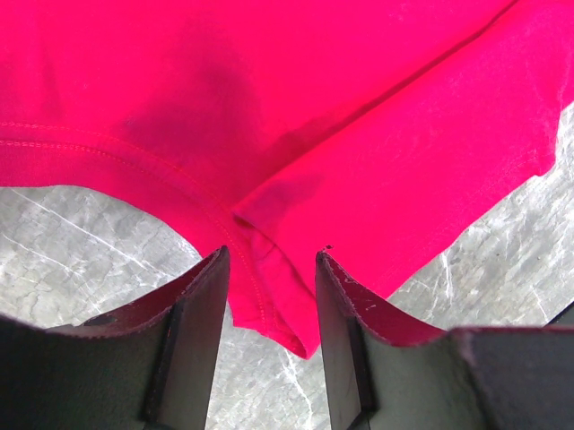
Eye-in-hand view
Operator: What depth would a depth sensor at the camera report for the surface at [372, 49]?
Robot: Around 172 mm
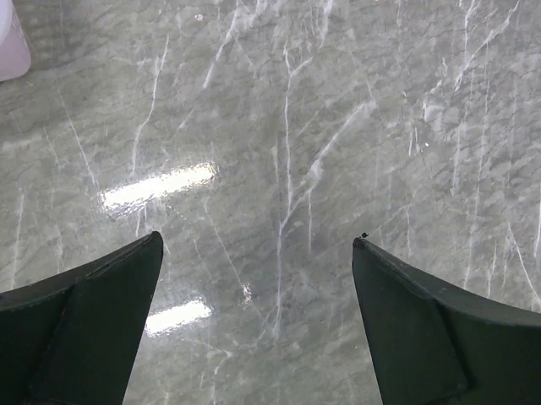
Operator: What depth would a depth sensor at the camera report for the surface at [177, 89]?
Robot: Around 304 mm
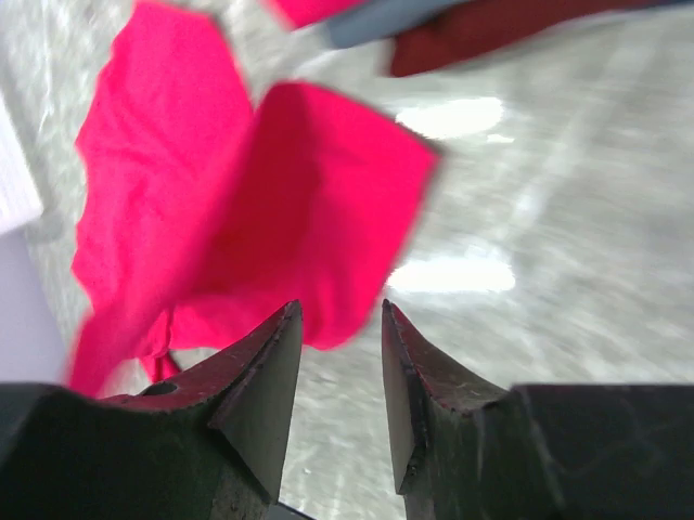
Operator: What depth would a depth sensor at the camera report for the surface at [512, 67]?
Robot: Around 241 mm
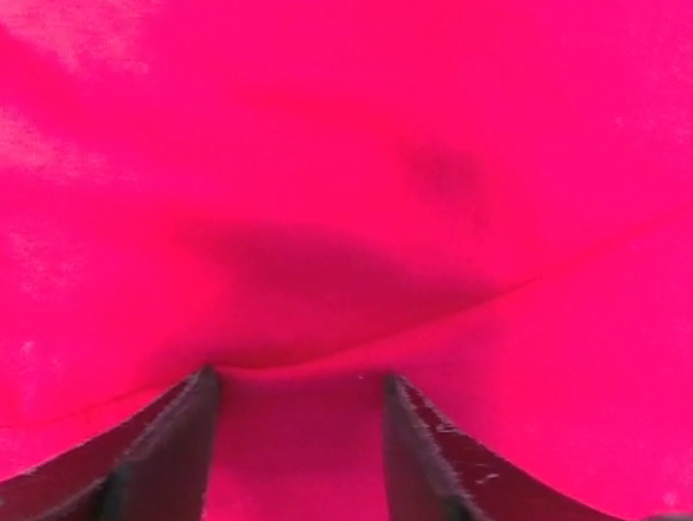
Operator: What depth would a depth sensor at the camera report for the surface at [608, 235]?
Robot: Around 144 mm
